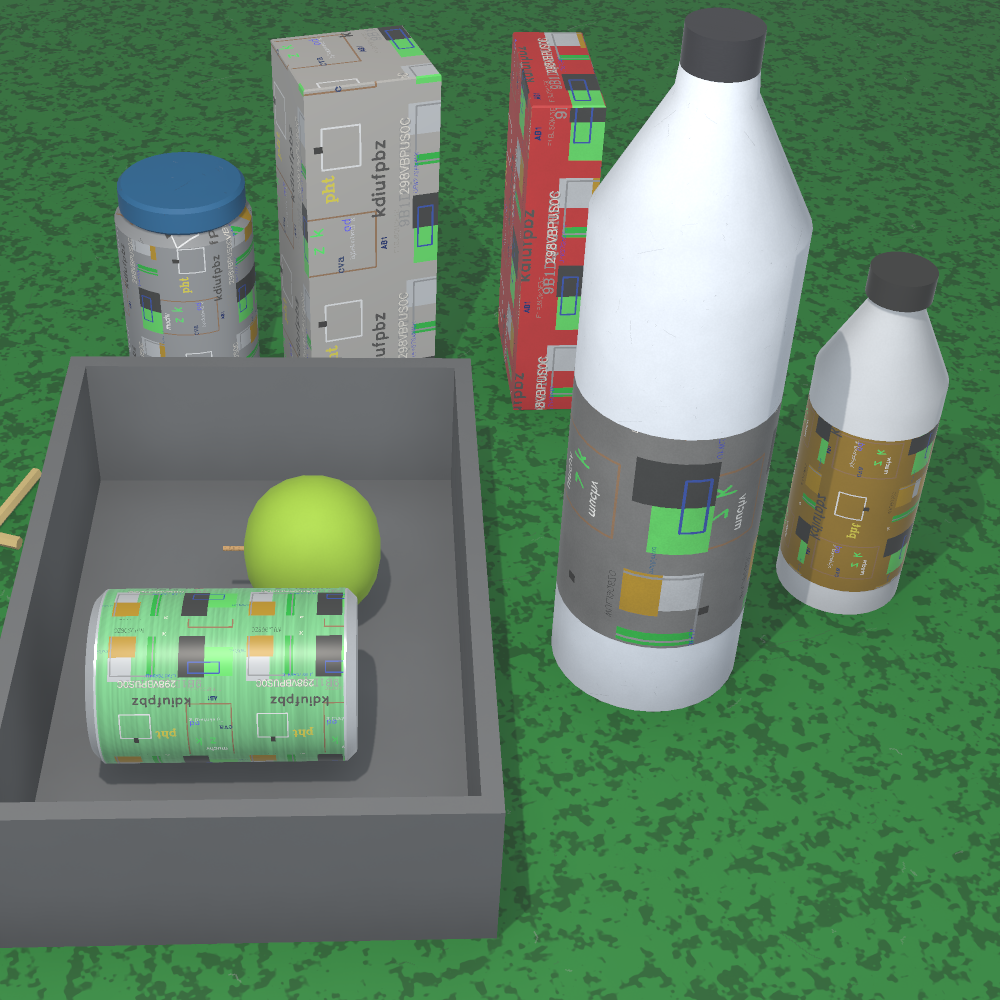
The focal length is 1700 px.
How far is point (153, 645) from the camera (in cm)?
69.1
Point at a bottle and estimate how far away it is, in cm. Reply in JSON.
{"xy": [678, 381], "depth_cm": 66.2}
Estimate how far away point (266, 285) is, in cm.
104.8
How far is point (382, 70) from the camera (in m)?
0.833
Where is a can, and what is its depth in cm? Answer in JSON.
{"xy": [222, 675], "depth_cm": 69.0}
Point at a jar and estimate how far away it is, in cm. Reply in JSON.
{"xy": [187, 258], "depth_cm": 86.6}
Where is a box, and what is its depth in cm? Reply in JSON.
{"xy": [547, 212], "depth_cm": 87.8}
